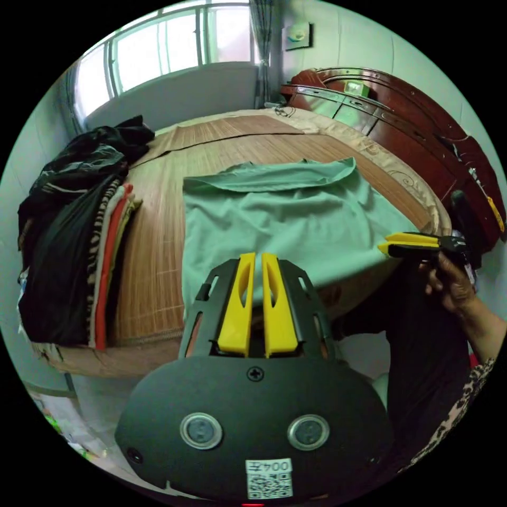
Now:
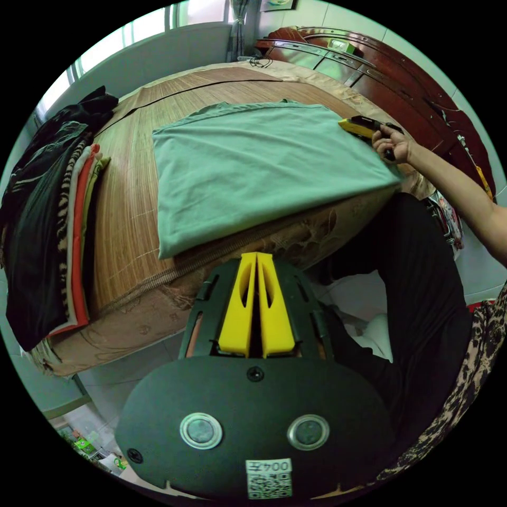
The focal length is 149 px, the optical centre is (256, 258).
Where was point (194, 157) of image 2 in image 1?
[218, 224]
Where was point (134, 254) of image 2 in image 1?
[156, 306]
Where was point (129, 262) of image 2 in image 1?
[150, 311]
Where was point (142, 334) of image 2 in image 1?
[151, 368]
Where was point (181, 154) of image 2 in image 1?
[207, 219]
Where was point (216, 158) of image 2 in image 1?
[237, 229]
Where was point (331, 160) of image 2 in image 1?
[344, 231]
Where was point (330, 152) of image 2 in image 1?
[344, 221]
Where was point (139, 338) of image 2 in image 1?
[147, 370]
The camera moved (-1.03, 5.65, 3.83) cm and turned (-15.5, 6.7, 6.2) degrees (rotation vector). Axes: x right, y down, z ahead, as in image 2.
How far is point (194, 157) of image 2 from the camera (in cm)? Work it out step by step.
In image 1: (218, 224)
Lens distortion: too large to triangulate
Estimated depth ≈ 24.4 cm
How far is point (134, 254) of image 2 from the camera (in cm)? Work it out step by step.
In image 1: (156, 306)
Lens distortion: too large to triangulate
Estimated depth ≈ 20.5 cm
